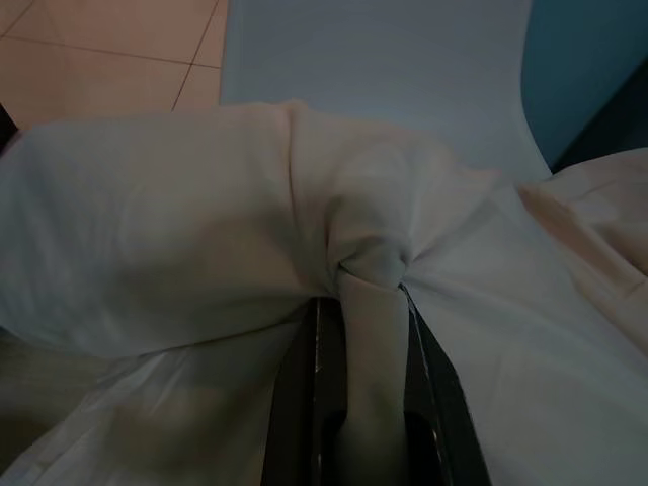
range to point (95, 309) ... 4.4 in
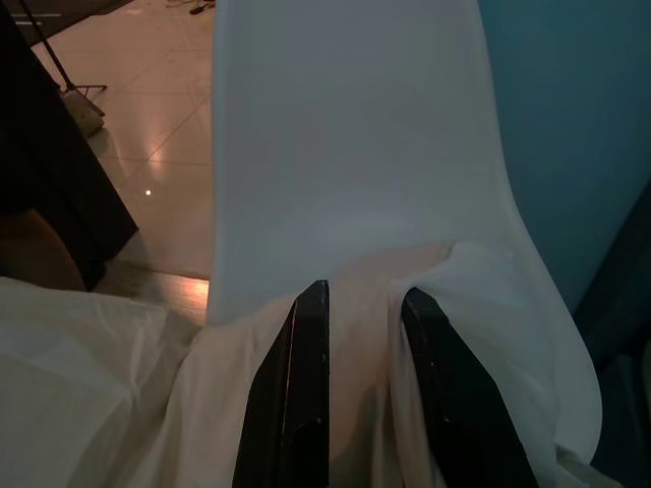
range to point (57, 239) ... 35.2 in
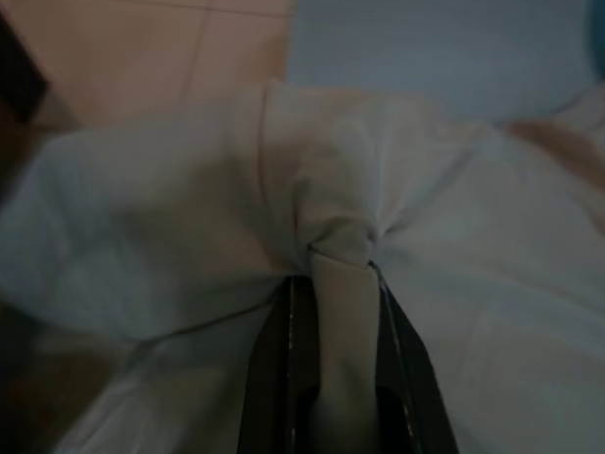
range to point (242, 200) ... 4.1 in
